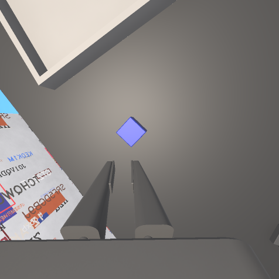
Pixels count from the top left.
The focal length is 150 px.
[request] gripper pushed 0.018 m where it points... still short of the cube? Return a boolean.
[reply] True
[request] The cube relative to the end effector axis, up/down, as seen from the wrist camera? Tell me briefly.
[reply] Roughly 0.016 m up.
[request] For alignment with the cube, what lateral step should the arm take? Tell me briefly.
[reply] 0.009 m right to line up with the cube.
